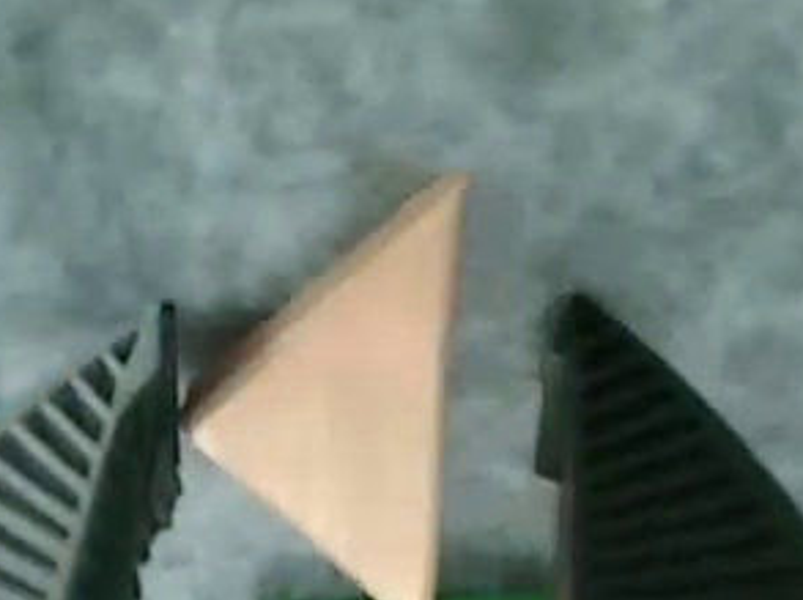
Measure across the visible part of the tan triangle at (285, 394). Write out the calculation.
Actual size ~ 2.4 cm
Endpoints: (192, 387), (441, 406)
Size in the image = sqrt((441 - 192)**2 + (406 - 387)**2) = 250 px
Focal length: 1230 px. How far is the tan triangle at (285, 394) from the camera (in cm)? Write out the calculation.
Depth = focal length * actual size / size in the image = 1230 * 2.4 / 250 = 11.8 cm
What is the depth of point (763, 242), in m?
0.114
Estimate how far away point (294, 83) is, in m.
0.106
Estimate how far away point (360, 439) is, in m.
0.117
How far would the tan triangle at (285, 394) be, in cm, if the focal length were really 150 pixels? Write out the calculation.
Depth = focal length * actual size / size in the image = 150 * 2.4 / 250 = 1.4 cm
